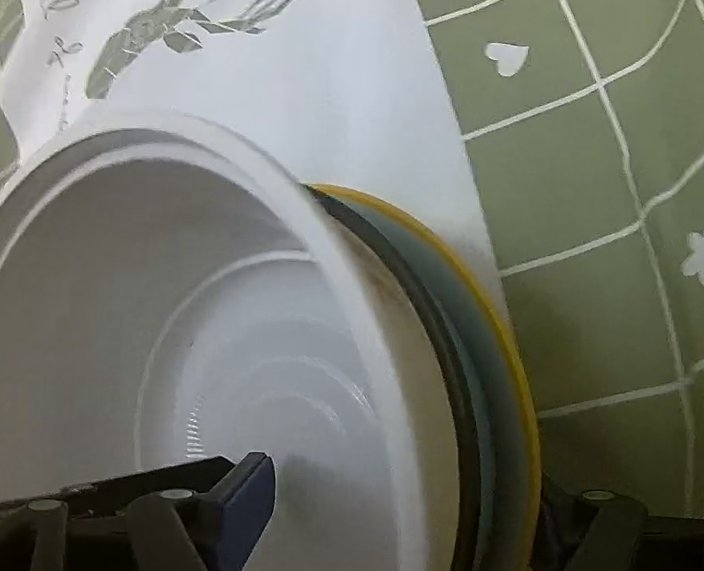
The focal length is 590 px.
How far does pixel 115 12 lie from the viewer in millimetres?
330

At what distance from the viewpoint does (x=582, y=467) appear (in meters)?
0.155

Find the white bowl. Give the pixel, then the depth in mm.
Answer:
(120, 306), 142 mm

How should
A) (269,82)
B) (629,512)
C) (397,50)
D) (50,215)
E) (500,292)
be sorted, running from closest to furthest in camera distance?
1. (629,512)
2. (50,215)
3. (500,292)
4. (397,50)
5. (269,82)

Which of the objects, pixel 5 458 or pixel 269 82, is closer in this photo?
pixel 5 458

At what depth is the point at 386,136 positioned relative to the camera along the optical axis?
20.9 centimetres

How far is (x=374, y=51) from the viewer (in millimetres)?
216

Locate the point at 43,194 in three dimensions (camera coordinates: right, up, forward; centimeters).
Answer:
(-6.6, 2.0, 11.5)

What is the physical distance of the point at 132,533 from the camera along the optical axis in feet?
0.267

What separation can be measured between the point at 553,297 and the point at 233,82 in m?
0.170

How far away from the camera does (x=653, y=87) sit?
154 mm

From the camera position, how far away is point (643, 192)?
0.509ft

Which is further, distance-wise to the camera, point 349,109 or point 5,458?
point 349,109

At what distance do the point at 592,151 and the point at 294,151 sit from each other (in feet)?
0.375

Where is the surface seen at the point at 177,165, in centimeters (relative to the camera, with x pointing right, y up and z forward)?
(-3.3, 2.3, 11.0)

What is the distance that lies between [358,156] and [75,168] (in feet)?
0.390

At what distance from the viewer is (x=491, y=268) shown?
0.181 meters

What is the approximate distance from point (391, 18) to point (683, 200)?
13.2 cm
